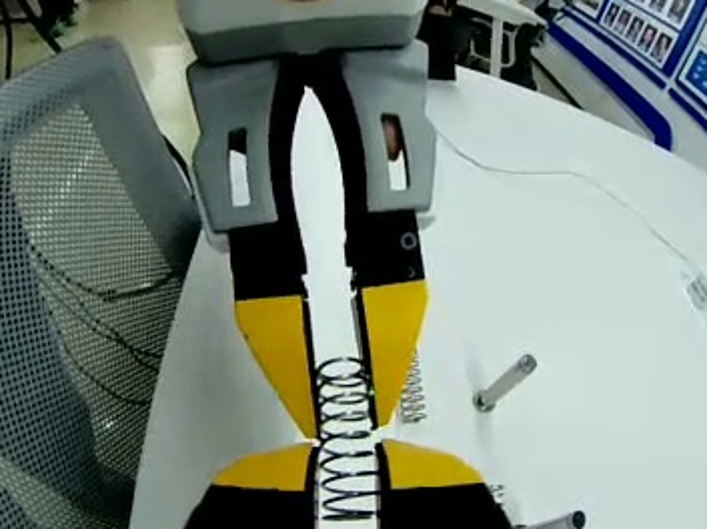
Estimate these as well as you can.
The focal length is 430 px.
The surface at <655, 95> lies at roughly 222.4 centimetres from the camera.
The surface at <195, 75> lies at roughly 12.6 centimetres from the camera.
The surface at <513, 137> lies at roughly 57.0 centimetres from the camera.
